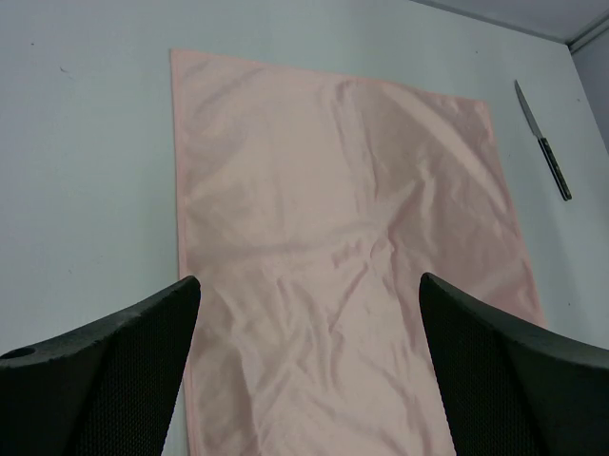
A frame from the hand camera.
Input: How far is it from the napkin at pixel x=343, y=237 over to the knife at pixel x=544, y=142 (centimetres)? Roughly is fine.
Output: It comes to 45 cm.
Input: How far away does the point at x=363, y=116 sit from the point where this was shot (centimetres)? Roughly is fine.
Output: Around 50 cm.
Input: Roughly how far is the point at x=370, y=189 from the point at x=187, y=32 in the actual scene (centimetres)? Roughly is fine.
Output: My estimate is 29 cm.
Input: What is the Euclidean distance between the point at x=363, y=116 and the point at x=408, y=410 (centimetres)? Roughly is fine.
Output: Looks like 37 cm.
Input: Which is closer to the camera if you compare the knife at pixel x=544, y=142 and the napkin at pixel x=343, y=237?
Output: The nearer one is the napkin.
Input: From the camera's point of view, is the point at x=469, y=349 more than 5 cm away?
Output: yep
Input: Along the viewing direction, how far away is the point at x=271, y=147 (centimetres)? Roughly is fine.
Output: Around 43 cm.
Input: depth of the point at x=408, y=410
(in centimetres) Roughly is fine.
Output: 41 cm.
